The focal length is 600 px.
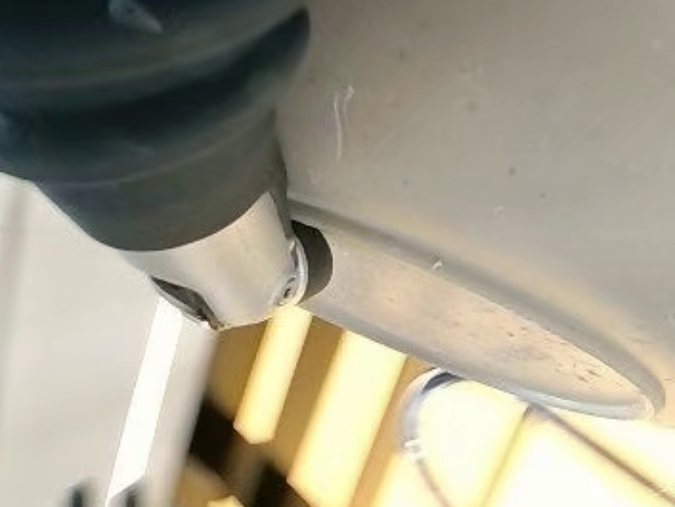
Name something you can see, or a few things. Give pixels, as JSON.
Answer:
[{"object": "plate", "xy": [584, 173]}]

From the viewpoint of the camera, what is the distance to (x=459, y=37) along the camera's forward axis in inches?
2.87

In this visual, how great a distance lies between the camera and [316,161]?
9.0cm

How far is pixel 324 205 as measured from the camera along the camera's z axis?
96 mm

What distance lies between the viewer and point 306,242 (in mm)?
108

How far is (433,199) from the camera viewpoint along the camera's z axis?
85 mm

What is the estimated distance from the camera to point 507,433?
60.3 centimetres

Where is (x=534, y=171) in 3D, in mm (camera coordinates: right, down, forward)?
(26, -11, 78)

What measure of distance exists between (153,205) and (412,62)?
3.7 centimetres

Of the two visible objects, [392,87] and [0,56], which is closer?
[0,56]

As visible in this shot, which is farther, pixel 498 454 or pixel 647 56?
pixel 498 454

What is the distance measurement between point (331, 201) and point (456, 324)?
2.49 inches

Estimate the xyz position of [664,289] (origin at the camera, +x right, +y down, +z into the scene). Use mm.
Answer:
(49, 5, 86)

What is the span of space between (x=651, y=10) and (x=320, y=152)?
0.156 ft

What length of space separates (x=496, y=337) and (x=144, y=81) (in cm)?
10.8

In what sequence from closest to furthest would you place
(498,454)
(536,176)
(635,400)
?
(536,176)
(635,400)
(498,454)

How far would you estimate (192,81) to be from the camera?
0.063 meters

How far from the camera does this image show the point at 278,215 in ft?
0.317
